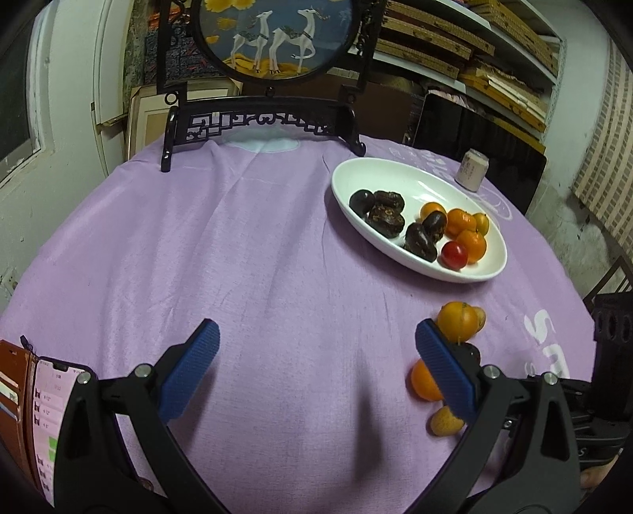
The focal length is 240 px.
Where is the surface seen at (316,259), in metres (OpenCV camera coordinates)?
(0.000, 0.008, 0.226)

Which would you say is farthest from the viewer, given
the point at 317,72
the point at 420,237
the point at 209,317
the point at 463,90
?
the point at 463,90

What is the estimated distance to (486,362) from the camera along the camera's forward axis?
168 mm

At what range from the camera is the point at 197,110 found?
33.9 centimetres

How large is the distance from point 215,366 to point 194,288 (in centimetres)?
6.9

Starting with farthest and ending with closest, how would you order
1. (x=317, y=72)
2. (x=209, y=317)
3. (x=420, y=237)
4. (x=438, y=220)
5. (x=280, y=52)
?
1. (x=317, y=72)
2. (x=280, y=52)
3. (x=438, y=220)
4. (x=420, y=237)
5. (x=209, y=317)

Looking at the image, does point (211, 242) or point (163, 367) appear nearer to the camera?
point (163, 367)

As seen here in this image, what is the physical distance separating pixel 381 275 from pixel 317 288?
6.7 cm

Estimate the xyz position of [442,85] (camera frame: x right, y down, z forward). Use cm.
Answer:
(66.3, -87.5, 94.0)

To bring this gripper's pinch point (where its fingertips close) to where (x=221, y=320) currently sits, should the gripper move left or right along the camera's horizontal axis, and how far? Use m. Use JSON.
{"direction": "left", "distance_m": 0.069}

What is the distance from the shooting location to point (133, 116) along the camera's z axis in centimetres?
86.4

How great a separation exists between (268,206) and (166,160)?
20.5cm

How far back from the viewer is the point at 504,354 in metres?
0.173

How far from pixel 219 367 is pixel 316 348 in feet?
0.226

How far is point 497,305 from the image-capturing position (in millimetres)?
223

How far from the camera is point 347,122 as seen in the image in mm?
469

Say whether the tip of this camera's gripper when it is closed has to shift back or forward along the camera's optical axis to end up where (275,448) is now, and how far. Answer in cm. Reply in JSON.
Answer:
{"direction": "back", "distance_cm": 2.4}

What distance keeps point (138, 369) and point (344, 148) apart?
0.516m

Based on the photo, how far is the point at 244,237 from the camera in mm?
232

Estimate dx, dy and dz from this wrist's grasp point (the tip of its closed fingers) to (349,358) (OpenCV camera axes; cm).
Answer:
(2.3, 4.2, 3.0)

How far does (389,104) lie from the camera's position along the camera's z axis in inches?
38.66

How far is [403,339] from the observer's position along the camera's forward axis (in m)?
0.180

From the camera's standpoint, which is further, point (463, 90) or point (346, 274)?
point (463, 90)

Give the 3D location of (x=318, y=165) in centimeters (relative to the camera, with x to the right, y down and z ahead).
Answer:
(0.3, -14.3, 39.3)

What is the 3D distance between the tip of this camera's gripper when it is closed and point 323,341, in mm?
48

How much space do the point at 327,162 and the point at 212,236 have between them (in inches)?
10.58

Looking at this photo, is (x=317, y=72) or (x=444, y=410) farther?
(x=317, y=72)
